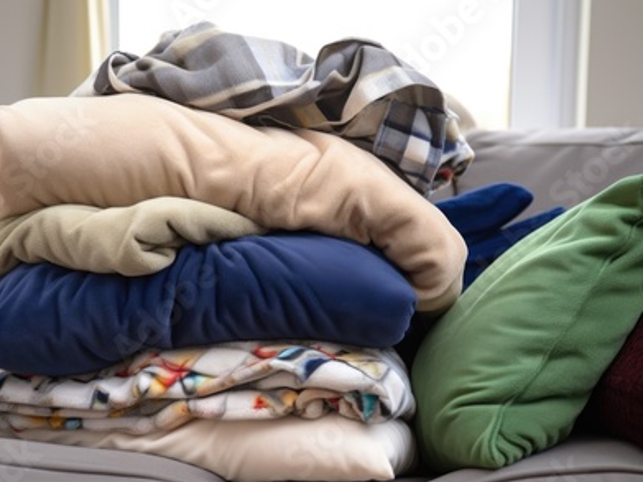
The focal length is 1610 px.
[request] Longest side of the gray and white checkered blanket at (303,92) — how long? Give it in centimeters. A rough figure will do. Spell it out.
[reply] Forty-three centimetres
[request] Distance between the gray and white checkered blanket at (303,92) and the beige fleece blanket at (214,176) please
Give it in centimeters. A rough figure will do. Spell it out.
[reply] Fifteen centimetres
